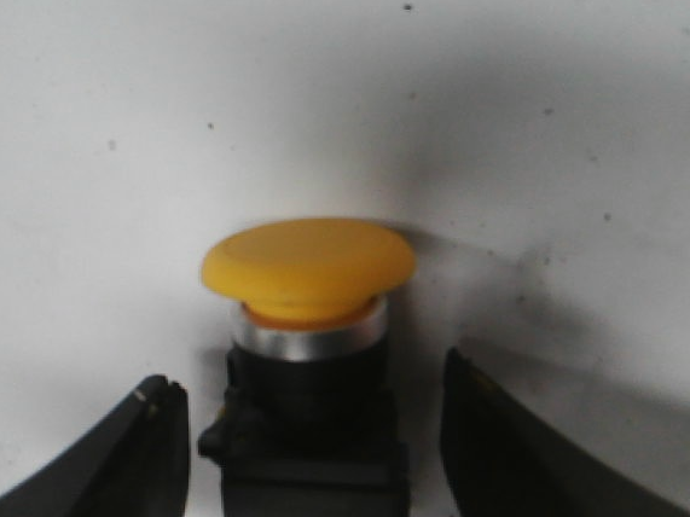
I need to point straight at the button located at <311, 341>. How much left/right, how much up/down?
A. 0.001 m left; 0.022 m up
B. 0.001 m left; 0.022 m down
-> A.
